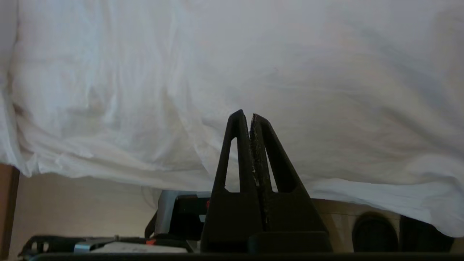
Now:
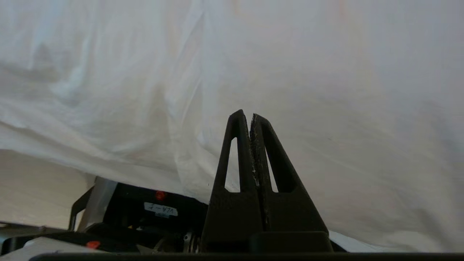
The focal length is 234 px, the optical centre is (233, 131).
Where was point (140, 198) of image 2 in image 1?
[195, 212]
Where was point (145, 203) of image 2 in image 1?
[200, 216]
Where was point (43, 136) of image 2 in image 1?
[105, 160]
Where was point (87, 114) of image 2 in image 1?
[127, 130]
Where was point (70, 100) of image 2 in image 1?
[115, 123]
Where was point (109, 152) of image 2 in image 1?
[153, 163]
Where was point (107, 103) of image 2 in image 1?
[136, 115]
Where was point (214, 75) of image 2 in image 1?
[191, 63]
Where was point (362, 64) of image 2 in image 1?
out of view
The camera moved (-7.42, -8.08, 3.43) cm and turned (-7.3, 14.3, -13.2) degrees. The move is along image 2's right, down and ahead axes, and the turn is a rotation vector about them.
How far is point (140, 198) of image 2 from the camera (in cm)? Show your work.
Match in image 1: (195, 212)
Lens distortion: small
With the camera's turn undone = (195, 212) rotated by (7.3, -14.3, 13.2) degrees = (118, 167)
Shift in y = 167 - 198 = -31 px
Pixels from centre = 167 - 131 = 36 px
Depth = (focal length · move down - pixels from centre · move ahead) / shift = (234 · (-8.08) - 36 · 3.43) / (-31) = (-1890.72 - 123.48) / (-31) = -2014.2 / (-31) = 65.0 cm
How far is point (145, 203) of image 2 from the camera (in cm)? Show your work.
Match in image 1: (200, 216)
Lens distortion: small
With the camera's turn undone = (200, 216) rotated by (7.3, -14.3, 13.2) degrees = (123, 172)
Shift in y = 172 - 203 = -31 px
Pixels from centre = 172 - 131 = 41 px
Depth = (focal length · move down - pixels from centre · move ahead) / shift = (234 · (-8.08) - 41 · 3.43) / (-31) = (-1890.72 - 140.63) / (-31) = -2031.35 / (-31) = 65.5 cm
